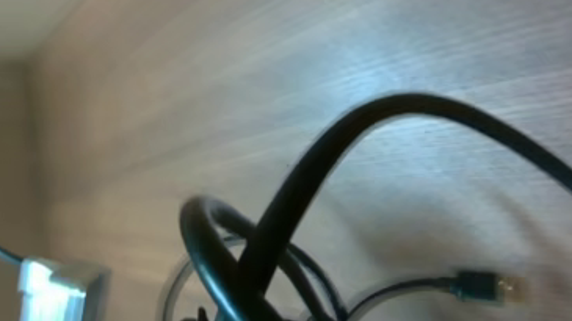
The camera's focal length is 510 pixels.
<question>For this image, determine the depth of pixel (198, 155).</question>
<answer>about 48.6 centimetres</answer>
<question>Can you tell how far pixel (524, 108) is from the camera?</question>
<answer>about 26.4 centimetres</answer>
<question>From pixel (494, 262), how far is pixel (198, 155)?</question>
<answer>about 28.6 centimetres</answer>
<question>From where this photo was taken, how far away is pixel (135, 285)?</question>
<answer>about 62.4 centimetres</answer>
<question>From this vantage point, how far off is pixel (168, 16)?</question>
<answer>about 49.8 centimetres</answer>
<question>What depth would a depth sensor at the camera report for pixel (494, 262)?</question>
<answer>about 28.3 centimetres</answer>
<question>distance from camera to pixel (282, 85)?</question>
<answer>about 38.8 centimetres</answer>
